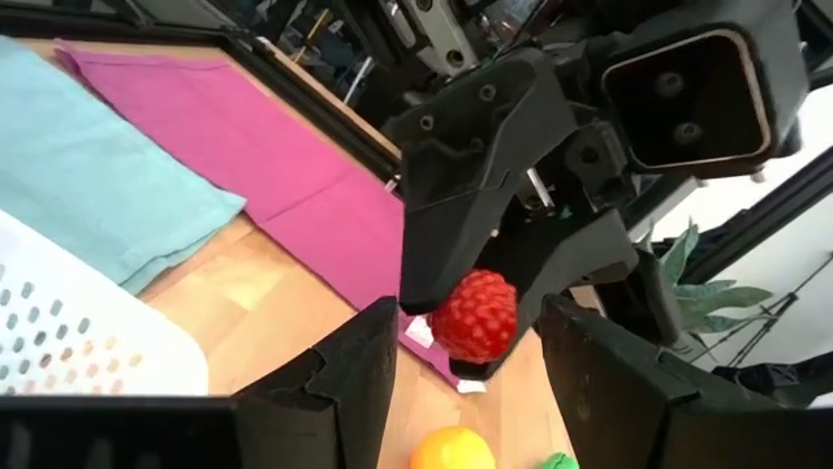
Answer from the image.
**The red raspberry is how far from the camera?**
4.1 inches.

